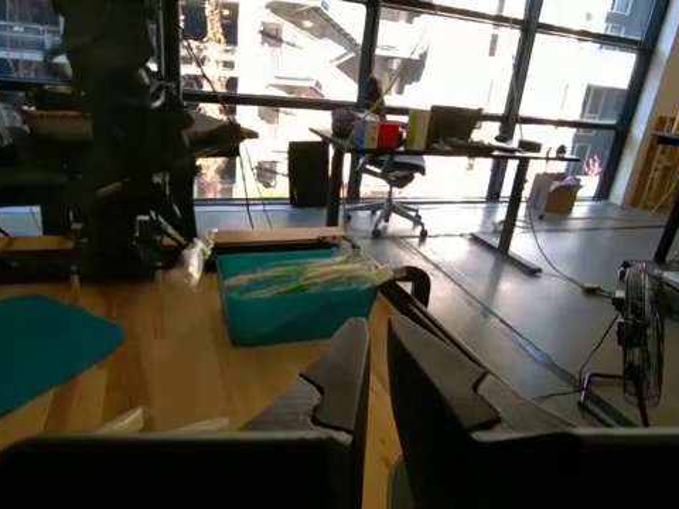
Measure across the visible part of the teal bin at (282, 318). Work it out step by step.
Physical span ≈ 17.5 cm
Opposite edges: (224, 301), (376, 290)
Span in pixels = sqrt((376 - 224)^2 + (301 - 290)^2) = 152 px
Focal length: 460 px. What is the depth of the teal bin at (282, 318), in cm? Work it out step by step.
Distance = focal length * physical span / span in pixels = 460 * 17.5 / 152 = 53.0 cm
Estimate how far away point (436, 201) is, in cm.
420.2
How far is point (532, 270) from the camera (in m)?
3.07
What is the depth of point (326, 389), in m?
0.07
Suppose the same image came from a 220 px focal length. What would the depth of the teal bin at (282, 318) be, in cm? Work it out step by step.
Distance = focal length * physical span / span in pixels = 220 * 17.5 / 152 = 25.3 cm
